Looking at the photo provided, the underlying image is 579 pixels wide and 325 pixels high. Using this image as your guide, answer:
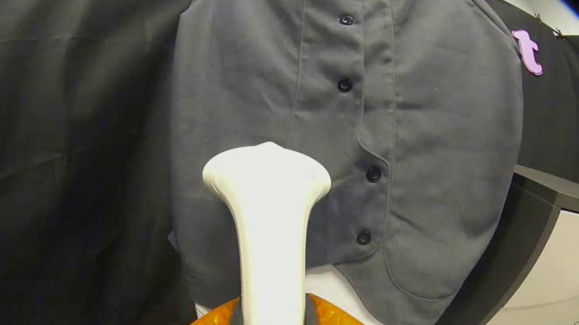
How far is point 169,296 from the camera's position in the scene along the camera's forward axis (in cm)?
89.1

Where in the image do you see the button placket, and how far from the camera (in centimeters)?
(351, 131), 26.1 centimeters

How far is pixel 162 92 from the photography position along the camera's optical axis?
84.6 cm

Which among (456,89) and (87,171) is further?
(87,171)

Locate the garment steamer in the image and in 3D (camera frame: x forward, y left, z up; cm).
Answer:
[268, 249], at (12.6, 1.1, -5.1)

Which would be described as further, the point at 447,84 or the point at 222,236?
the point at 222,236

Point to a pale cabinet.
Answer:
[558,256]

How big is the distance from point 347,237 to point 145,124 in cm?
79.8

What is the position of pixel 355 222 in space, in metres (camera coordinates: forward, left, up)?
(0.266, -0.072, -0.073)

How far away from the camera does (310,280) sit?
287 mm

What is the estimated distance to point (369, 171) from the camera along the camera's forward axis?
0.845ft

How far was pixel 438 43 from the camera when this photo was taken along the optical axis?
238mm

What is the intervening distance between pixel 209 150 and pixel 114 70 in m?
0.62

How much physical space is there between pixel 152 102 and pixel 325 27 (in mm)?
752

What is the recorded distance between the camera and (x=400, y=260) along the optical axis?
254mm

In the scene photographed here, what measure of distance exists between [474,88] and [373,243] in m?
0.24

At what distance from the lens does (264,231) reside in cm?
13.3

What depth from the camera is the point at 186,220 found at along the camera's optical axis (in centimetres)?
30.2

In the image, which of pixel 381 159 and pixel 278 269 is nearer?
pixel 278 269

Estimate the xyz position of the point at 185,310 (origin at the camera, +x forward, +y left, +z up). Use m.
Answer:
(0.934, 0.484, -0.779)
